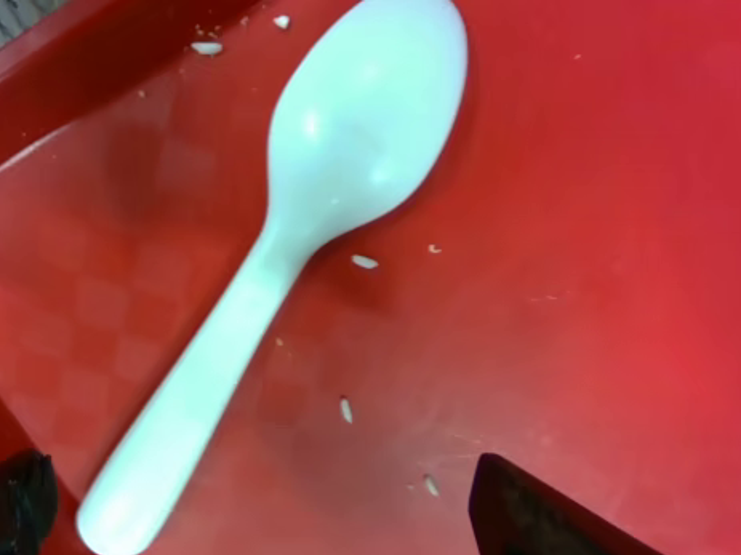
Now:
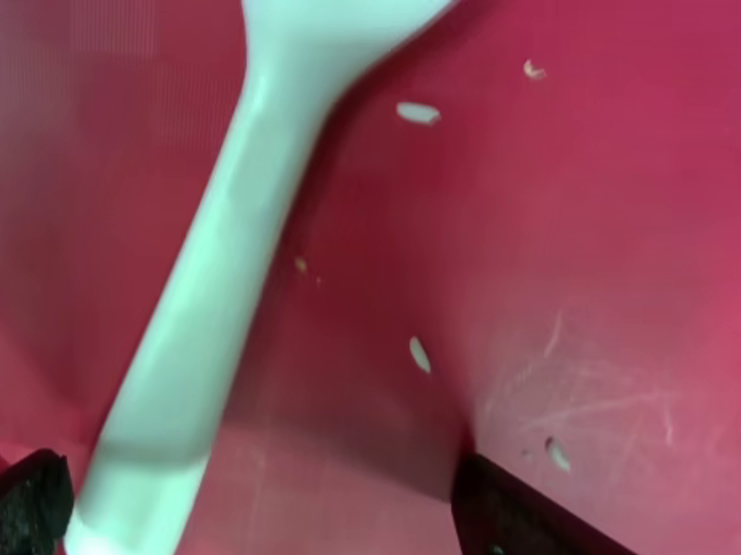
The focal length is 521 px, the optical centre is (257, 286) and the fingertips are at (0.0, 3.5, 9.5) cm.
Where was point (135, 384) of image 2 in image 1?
[153, 410]
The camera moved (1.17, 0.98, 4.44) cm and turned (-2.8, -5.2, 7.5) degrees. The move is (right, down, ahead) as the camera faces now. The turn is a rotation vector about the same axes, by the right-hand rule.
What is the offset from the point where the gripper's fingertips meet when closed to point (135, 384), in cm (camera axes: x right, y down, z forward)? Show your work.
Same point in image 1: (153, 410)
Lens distortion: small
Without the rotation = (153, 410) rotated by (2.8, 5.2, -7.5) degrees = (217, 391)
Parallax in x = 217 − 135 = 82 px
Pixels from centre = 217 − 257 = -40 px
Depth = (focal length × move right − pixels from centre × move ahead) ÷ parallax = (521 × 1.17 − (-40) × 4.44) ÷ 82 = (609.57 − (-177.6)) ÷ 82 = 787.17 ÷ 82 = 9.6 cm
Right of the camera = (x − centre x) × depth ÷ focal length = (135 − 257) × 9.6 ÷ 521 = -2.2 cm
Down from the camera = (y − centre y) × depth ÷ focal length = (384 − 286) × 9.6 ÷ 521 = 1.8 cm
From the fingertips = (right, down, depth) − fingertips = (-2.2, 1.8, 9.6) − (0.0, 3.5, 9.5) = (-2.2, -1.7, 0.1) cm
Would closing now pinch that exact spot? maybe
